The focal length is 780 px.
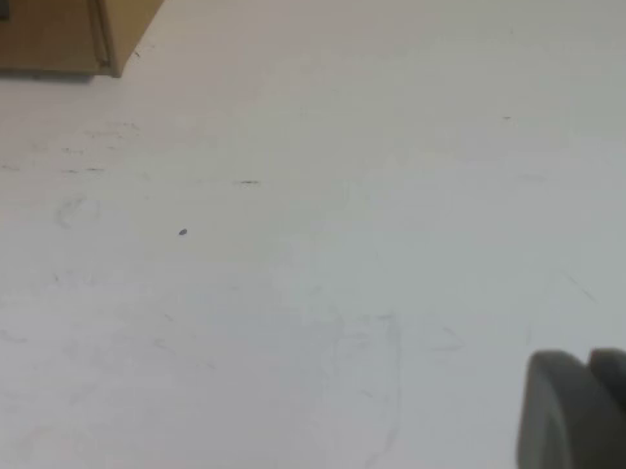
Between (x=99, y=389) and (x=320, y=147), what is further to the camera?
(x=320, y=147)

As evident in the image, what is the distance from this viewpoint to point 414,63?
482mm

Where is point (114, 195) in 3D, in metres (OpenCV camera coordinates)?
(-0.095, -0.019, 0.375)

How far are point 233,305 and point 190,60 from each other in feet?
0.73

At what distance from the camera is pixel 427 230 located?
13.97 inches

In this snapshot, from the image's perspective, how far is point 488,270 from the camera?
0.33 metres

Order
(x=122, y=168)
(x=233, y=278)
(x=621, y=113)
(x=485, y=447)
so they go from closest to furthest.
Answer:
(x=485, y=447)
(x=233, y=278)
(x=122, y=168)
(x=621, y=113)

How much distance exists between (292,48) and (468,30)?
114 mm

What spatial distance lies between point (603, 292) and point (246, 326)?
145mm

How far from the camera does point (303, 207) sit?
1.209 ft

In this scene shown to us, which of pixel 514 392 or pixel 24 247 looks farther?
pixel 24 247

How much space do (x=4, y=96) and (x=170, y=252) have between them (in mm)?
179

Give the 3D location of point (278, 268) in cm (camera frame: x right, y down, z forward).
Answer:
(-1.5, 1.4, 33.4)

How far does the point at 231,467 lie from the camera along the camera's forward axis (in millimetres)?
256

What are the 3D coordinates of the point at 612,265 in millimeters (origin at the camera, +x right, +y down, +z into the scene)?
(125, 13, 337)

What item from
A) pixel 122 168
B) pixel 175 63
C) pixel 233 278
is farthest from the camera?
pixel 175 63

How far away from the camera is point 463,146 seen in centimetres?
41.0

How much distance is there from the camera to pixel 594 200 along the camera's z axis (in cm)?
37.3

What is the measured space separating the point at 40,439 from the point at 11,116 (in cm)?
22.9

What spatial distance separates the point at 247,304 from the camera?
0.32m

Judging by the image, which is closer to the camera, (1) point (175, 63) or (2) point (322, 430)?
(2) point (322, 430)

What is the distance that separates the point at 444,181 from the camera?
385mm

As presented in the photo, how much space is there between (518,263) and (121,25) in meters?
0.27
